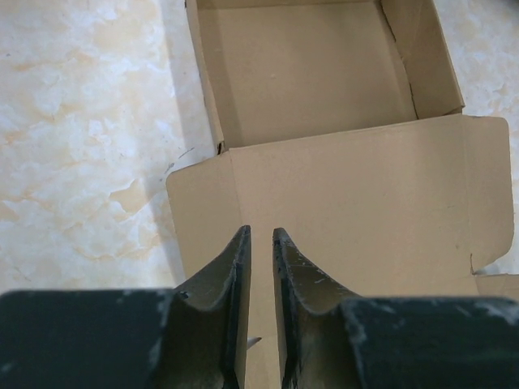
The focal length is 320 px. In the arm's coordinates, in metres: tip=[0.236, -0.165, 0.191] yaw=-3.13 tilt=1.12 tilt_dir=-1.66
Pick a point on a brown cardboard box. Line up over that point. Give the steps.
Brown cardboard box: pixel (399, 208)
Where the gripper would land: (234, 255)
Offset right in the image ≈ 0.163 m
Offset up in the image ≈ 0.046 m
Image right, in the arm's axes = (cos(yaw), sin(yaw)) = (cos(-3.13), sin(-3.13)) = (-1.000, -0.012)
Image up, in the arm's axes = (-sin(yaw), cos(yaw)) = (0.012, -1.000)
Move = offset right × image right + offset up × image up = 0.163 × (-1.000, -0.012) + 0.046 × (0.012, -1.000) = (-0.162, -0.048) m
New position = tip + move = (0.236, -0.165) + (-0.162, -0.048) = (0.074, -0.213) m
Length of the move = √((-0.162)² + (-0.048)²) = 0.169 m
Lined up already (within 0.02 m)? 0.169 ≥ 0.02, so no
